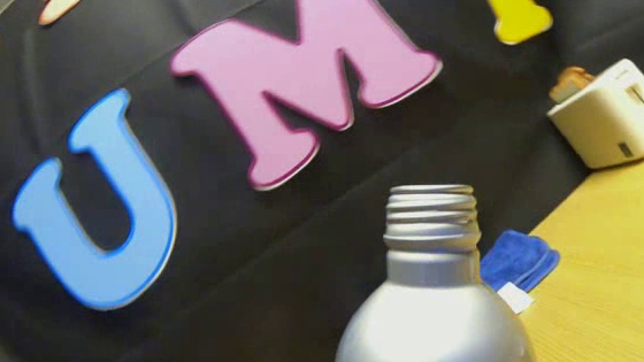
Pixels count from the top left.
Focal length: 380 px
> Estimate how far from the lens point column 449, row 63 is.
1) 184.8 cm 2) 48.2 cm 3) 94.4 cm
2
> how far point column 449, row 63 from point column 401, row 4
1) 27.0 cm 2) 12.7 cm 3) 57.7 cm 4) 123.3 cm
2
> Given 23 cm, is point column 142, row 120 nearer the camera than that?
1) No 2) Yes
1
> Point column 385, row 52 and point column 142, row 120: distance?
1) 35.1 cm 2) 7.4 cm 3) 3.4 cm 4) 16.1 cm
1
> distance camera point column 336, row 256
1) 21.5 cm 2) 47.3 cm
2
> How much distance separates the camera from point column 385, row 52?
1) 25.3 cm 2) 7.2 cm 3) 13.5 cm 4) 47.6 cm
4
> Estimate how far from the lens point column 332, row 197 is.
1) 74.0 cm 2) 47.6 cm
2
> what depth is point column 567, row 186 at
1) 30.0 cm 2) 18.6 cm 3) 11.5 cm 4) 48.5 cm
4
